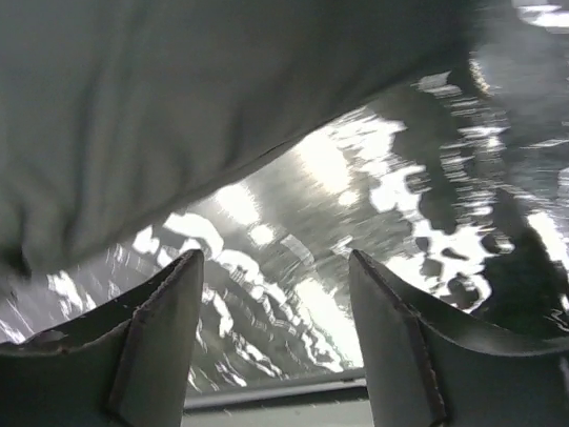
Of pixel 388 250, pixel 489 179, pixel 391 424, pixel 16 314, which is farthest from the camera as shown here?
pixel 16 314

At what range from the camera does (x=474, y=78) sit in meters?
0.178

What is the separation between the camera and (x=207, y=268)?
302mm

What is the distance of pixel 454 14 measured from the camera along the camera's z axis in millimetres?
165

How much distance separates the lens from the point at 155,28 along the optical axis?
20.0cm

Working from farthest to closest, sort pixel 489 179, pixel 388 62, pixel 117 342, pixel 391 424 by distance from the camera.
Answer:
pixel 489 179, pixel 388 62, pixel 391 424, pixel 117 342

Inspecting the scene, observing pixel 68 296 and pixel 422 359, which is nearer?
pixel 422 359

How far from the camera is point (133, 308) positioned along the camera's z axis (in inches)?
3.62

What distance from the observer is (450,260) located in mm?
242

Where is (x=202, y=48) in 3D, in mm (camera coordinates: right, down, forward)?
(-40, -81, 201)

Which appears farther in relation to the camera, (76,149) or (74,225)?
(74,225)

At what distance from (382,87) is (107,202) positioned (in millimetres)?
200

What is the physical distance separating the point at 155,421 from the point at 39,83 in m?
0.223

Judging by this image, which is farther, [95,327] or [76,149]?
[76,149]

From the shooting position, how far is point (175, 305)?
0.108 m

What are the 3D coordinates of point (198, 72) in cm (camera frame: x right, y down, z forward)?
(-4.4, -7.2, 20.9)

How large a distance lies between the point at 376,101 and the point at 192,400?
15.12 inches

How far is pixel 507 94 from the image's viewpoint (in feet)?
0.587

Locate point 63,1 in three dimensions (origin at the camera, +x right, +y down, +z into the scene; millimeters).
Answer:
(-112, -107, 203)

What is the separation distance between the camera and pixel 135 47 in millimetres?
209

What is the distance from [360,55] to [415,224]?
10.0cm

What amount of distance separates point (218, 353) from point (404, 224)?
0.223 metres
